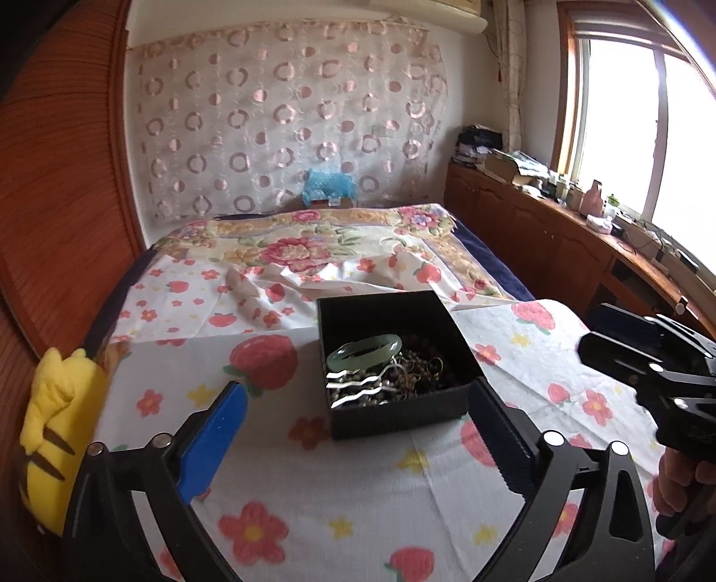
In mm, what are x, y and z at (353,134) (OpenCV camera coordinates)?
(-31, -1222, 1718)

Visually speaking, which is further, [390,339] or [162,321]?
[162,321]

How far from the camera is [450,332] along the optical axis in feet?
0.847

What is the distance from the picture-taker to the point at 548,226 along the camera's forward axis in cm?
119.1

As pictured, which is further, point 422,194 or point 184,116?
point 422,194

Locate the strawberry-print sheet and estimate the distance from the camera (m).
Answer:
(269, 358), 0.282 m

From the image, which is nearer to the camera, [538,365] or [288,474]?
[288,474]

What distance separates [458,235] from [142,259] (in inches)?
55.84

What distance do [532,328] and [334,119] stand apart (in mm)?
1896

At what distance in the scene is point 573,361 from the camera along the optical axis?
285mm

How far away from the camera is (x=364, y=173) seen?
1907mm

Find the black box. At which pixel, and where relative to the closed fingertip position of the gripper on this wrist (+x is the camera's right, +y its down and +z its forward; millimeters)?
(394, 414), offset (28, 49, 67)

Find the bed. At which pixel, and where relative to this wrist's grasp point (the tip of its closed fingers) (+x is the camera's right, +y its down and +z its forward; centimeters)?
(313,493), offset (-3.4, 11.2, 4.5)

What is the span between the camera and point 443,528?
15.2 centimetres

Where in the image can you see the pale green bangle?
[364,352]

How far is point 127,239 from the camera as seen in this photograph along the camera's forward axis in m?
0.830

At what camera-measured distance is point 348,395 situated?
206 mm

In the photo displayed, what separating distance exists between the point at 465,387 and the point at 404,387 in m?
0.061

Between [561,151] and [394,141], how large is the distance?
1.241 metres

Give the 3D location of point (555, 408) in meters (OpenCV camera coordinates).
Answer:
(0.221, 0.116, 0.232)

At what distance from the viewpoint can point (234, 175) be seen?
65.43 inches
